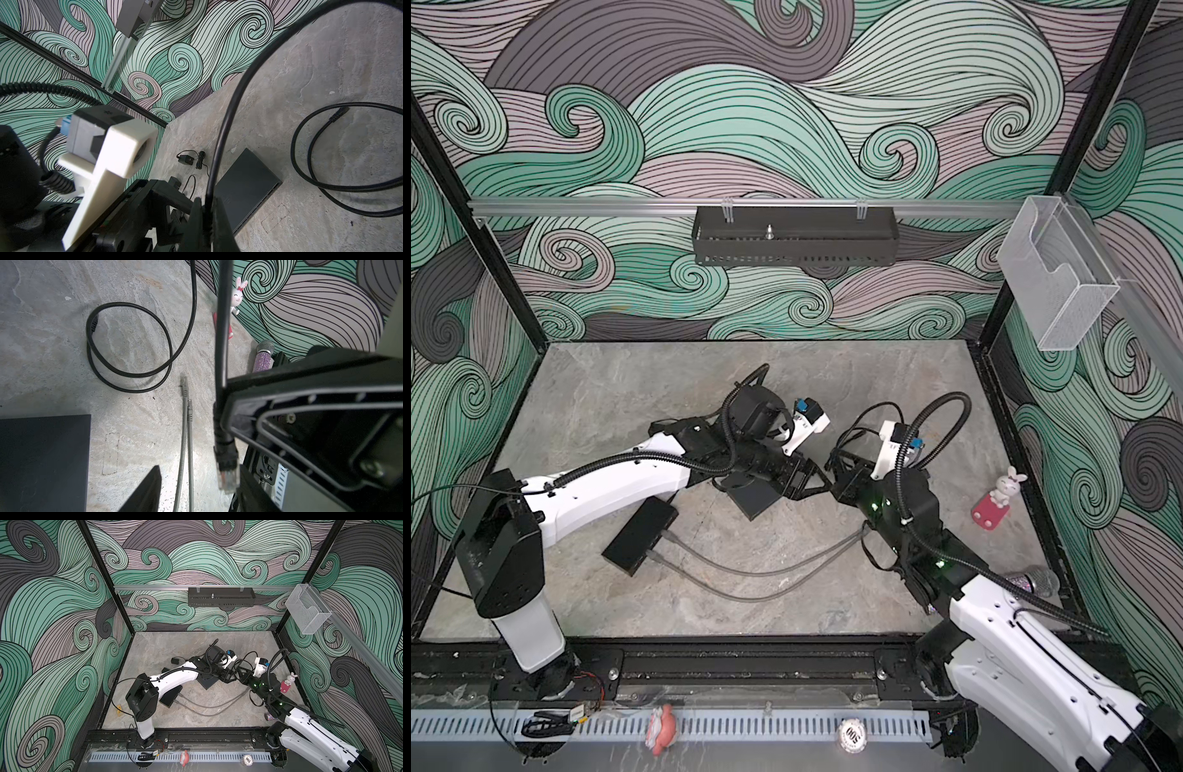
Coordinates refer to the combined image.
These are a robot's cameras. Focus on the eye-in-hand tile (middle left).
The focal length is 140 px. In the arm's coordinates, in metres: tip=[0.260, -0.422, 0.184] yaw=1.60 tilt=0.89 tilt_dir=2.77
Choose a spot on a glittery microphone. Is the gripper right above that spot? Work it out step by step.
Glittery microphone: pixel (262, 358)
Going straight down, the gripper lands at: (197, 471)
Offset right in the picture ≈ 0.274 m
Offset up in the picture ≈ 0.224 m
Picture right, in the arm's axes = (cos(yaw), sin(yaw)) = (cos(1.60), sin(1.60)) = (-0.029, 1.000)
Picture up, in the arm's axes = (-sin(yaw), cos(yaw)) = (-1.000, -0.029)
Move = offset right · picture right + offset up · picture up = 0.274 · (-0.029, 1.000) + 0.224 · (-1.000, -0.029) = (-0.232, 0.268) m
Goal = tip + move = (0.260, -0.422) + (-0.232, 0.268) = (0.028, -0.154) m
Length of the move = √((-0.232)² + 0.268²) = 0.354 m
Lined up (within 0.02 m)? 0.354 ≥ 0.02, so no
